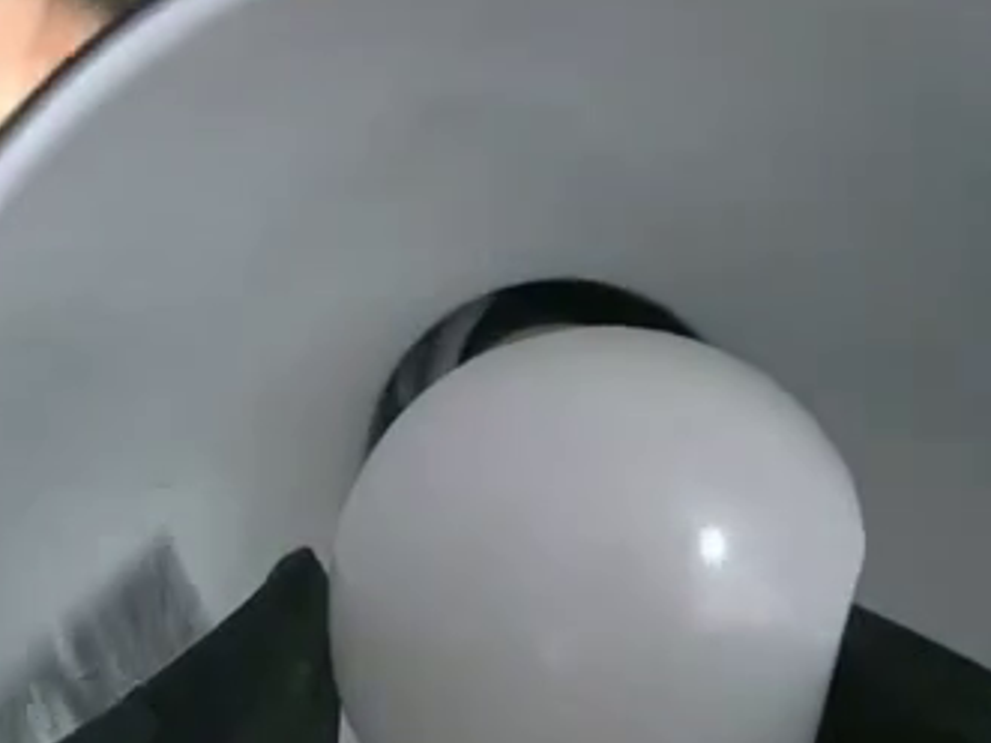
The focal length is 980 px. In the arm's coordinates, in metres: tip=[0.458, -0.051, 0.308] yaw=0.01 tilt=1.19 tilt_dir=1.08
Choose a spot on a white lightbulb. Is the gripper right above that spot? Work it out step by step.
White lightbulb: pixel (591, 603)
Where the gripper would land: (571, 619)
Error right in the picture ≈ -0.021 m (measured parallel to the ground, though from here the point appears right of the landing spot)
Error up in the picture ≈ -0.011 m
Picture right, in the arm's axes = (cos(yaw), sin(yaw)) = (cos(0.01), sin(0.01)) = (1.000, 0.010)
Picture up, in the arm's axes = (-sin(yaw), cos(yaw)) = (-0.010, 1.000)
Move = error right × picture right + error up × picture up = -0.021 × (1.000, 0.010) + (-0.011) × (-0.010, 1.000) = (-0.021, -0.011) m
Goal = tip + move = (0.458, -0.051) + (-0.021, -0.011) = (0.437, -0.062) m
Length of the move = √((-0.021)² + (-0.011)²) = 0.024 m
Lined up (within 0.02 m)? 0.024 ≥ 0.02, so no
